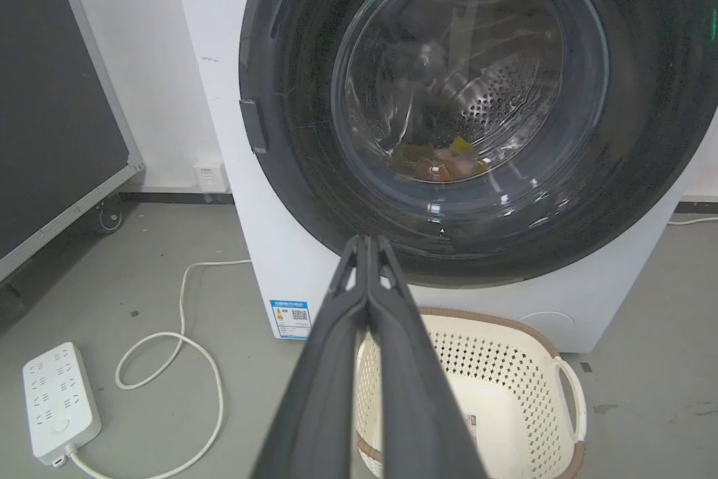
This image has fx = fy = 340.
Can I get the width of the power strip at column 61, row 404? 11.5cm or so.
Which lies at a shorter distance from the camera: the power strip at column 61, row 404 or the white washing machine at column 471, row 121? That's the white washing machine.
